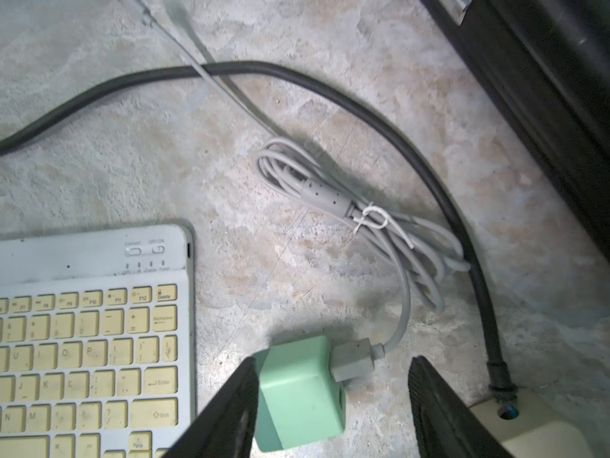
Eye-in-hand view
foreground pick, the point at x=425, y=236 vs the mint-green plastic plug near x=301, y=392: the mint-green plastic plug near x=301, y=392
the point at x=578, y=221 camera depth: 14 centimeters
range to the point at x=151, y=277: 18 centimeters
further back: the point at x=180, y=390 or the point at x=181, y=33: the point at x=181, y=33
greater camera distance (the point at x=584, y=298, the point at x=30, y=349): the point at x=30, y=349
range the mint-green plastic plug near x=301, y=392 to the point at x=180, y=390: 9 centimeters
